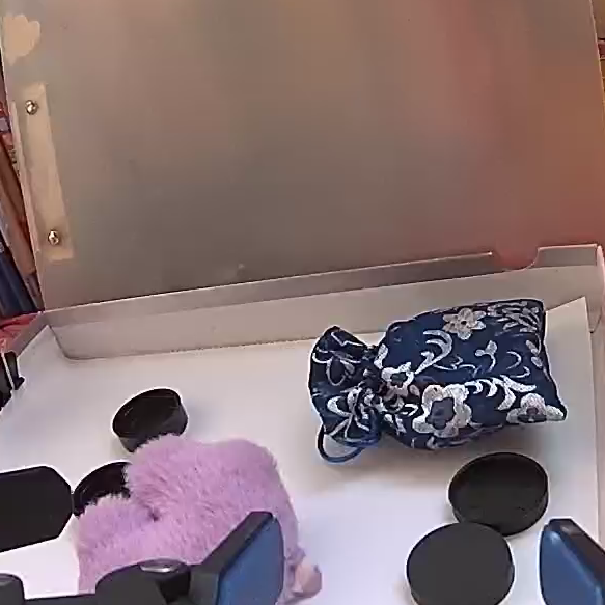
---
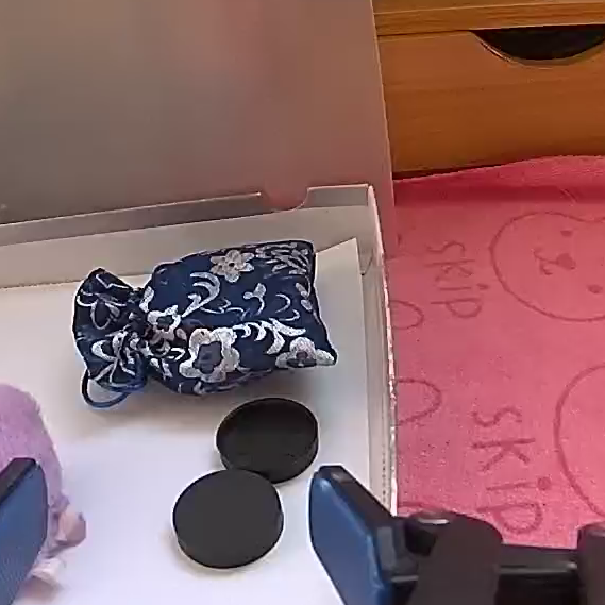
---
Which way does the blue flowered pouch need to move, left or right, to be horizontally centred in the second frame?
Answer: right
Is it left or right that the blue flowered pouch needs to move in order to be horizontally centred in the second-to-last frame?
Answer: left
